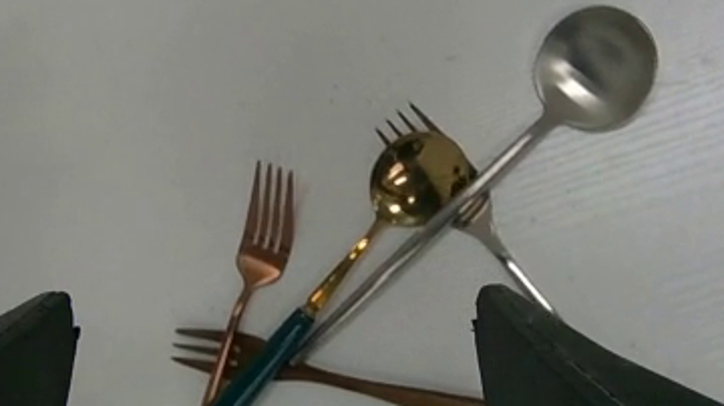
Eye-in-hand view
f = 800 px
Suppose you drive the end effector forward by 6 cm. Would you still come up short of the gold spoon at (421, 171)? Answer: yes
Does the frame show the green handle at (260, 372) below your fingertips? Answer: yes
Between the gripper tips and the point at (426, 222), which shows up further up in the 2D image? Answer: the point at (426, 222)
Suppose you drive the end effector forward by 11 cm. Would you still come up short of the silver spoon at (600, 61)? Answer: yes
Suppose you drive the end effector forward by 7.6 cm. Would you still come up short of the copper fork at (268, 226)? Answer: yes
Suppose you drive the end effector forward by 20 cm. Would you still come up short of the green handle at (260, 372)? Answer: no
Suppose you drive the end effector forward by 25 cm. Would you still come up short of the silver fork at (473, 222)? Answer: no
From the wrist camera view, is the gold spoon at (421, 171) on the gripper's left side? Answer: no
